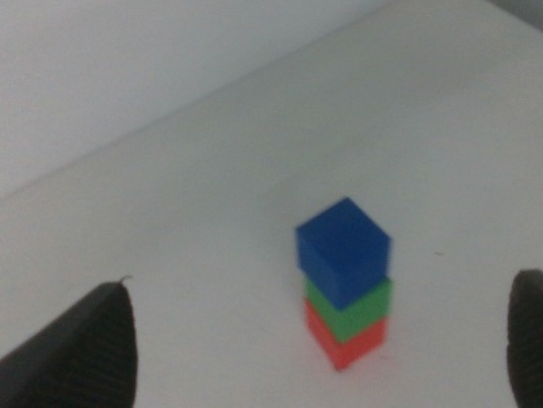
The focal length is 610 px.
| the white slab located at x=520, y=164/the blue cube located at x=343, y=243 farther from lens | the white slab |
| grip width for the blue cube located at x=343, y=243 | 6.5 cm |
